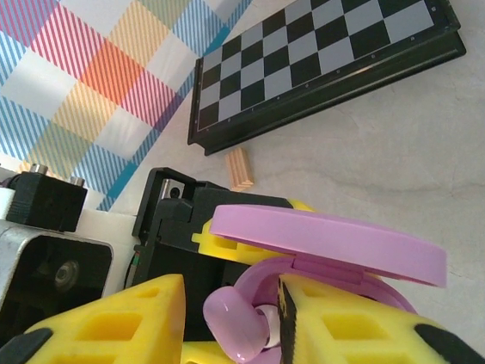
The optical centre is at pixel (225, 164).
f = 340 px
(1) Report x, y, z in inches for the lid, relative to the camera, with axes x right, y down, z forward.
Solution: [1.3, 0.7, 2.6]
